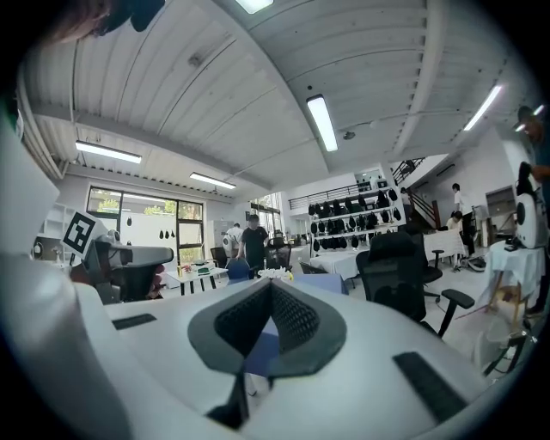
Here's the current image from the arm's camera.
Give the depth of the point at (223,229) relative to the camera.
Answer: 4358mm
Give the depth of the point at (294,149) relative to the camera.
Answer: 2535mm
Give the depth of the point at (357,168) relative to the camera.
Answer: 3015mm
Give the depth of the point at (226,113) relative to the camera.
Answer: 1498mm
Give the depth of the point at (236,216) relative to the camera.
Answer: 5398mm
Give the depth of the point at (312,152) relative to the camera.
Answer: 2692mm
